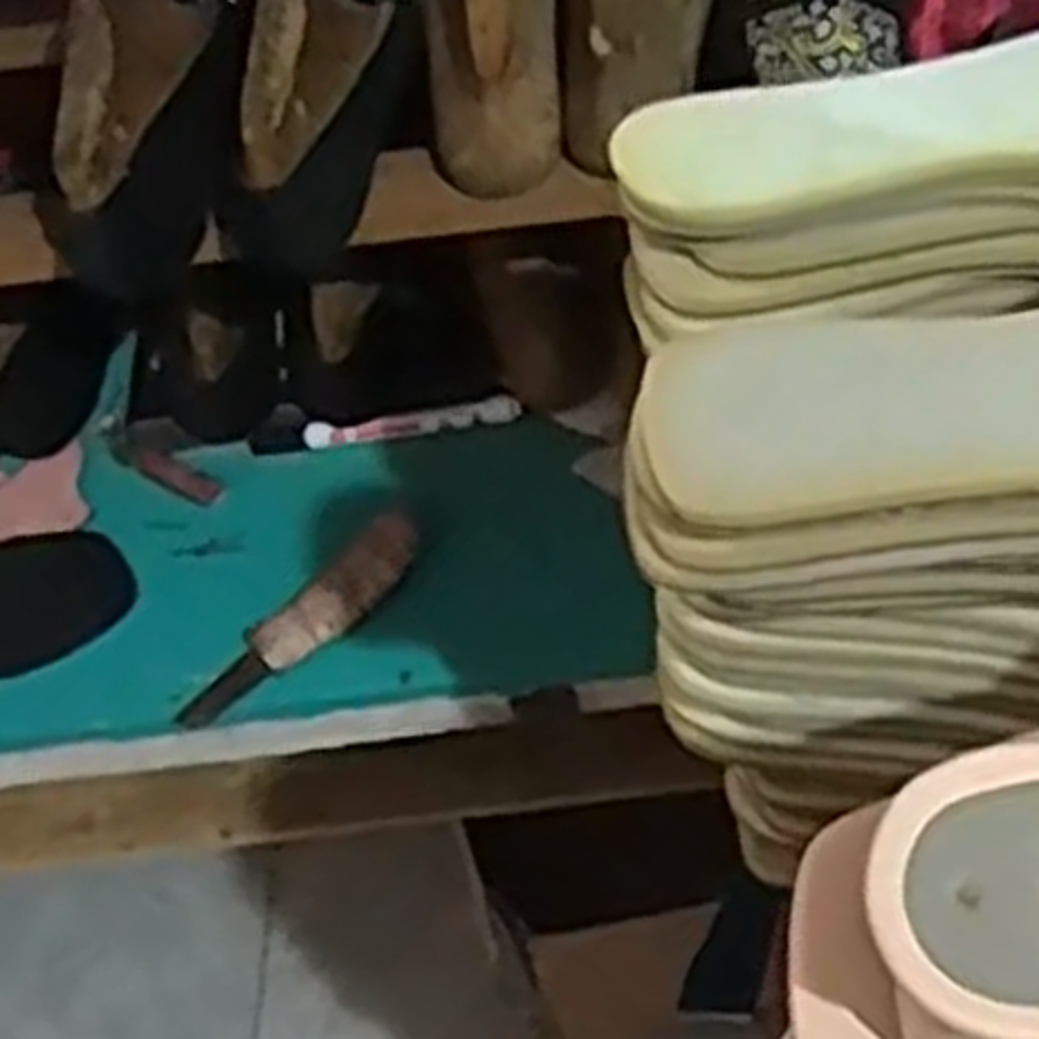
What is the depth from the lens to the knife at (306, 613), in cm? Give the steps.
Opposite edges: (184, 729), (414, 517)
Real span across the line of sight ≈ 15.5 cm
Span in the image = √((414 - 184)² + (729 - 517)²) = 313 px
Focal length ≈ 1680 px
Depth = focal length × real span / span in the image = 1680 × 15.5 / 313 = 83.2 cm
